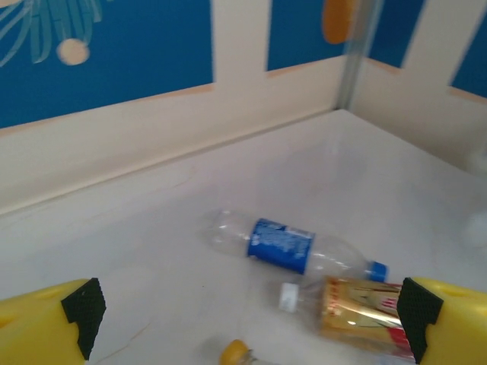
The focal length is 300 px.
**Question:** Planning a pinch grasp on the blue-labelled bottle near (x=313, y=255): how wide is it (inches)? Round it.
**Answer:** 2 in.

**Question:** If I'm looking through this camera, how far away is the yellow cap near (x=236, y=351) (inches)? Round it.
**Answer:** 11 in.

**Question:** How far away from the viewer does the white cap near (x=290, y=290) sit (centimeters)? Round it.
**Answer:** 33 cm.

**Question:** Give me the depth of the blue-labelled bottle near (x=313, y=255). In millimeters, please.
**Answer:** 364 mm.

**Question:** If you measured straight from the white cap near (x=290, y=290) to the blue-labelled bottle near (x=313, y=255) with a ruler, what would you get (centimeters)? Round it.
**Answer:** 6 cm.

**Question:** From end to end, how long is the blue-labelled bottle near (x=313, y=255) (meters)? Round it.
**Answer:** 0.22 m.

